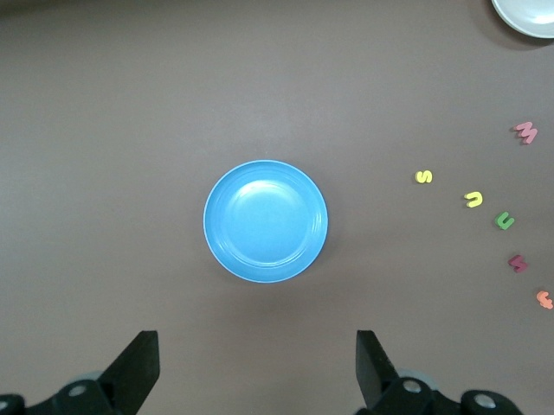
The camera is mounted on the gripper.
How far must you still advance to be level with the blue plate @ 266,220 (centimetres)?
38.8
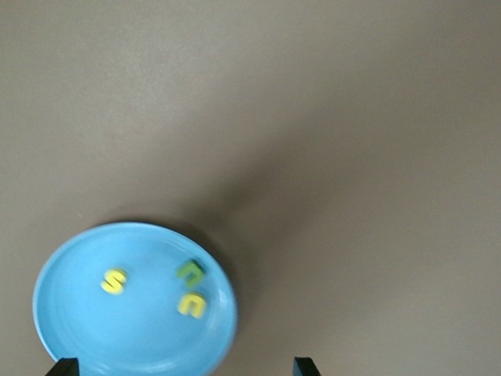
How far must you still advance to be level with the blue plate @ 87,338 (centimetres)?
20.8
